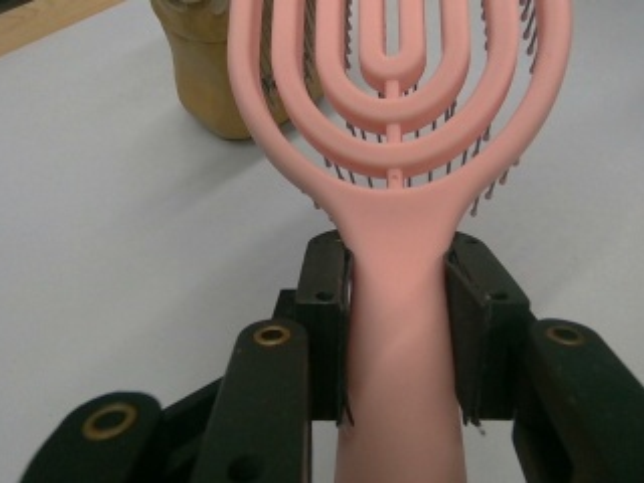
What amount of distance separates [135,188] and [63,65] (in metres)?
0.13

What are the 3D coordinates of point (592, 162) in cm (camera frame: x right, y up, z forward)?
(14.0, 4.1, 21.7)

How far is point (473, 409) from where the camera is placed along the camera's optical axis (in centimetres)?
6.8

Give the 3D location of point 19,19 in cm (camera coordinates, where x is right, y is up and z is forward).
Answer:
(-23.4, 17.2, 34.9)

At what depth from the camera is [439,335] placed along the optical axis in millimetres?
75

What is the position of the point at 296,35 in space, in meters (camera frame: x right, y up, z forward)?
(-0.005, 0.039, 0.083)

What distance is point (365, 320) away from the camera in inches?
3.01

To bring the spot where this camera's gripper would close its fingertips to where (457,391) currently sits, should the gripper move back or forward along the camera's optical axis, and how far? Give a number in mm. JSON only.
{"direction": "back", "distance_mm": 40}

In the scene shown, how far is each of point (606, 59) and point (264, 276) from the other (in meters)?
0.24

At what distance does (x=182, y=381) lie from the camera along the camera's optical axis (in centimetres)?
18.0

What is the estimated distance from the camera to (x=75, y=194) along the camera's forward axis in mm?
235

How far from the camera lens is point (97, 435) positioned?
55mm

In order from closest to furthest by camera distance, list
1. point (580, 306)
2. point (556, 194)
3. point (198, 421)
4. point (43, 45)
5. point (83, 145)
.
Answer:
point (198, 421) → point (580, 306) → point (556, 194) → point (83, 145) → point (43, 45)

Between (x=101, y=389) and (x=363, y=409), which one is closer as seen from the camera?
(x=363, y=409)

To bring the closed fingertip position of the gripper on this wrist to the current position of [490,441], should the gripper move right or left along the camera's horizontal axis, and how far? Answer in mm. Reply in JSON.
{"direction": "right", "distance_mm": 46}

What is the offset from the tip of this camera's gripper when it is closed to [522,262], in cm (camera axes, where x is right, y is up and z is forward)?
(7.5, -0.2, 8.0)

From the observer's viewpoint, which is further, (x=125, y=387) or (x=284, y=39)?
(x=125, y=387)

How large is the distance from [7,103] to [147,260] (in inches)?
6.28

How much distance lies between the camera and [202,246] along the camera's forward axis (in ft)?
0.69

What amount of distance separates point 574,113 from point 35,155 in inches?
11.90

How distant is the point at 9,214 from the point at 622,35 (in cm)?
37.2

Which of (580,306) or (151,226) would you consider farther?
(151,226)

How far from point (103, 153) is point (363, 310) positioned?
222 mm

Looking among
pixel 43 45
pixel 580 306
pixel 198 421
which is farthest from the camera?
pixel 43 45

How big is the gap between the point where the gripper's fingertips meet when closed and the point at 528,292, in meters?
0.10

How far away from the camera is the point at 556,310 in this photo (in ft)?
0.59

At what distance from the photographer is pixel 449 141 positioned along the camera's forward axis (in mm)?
75
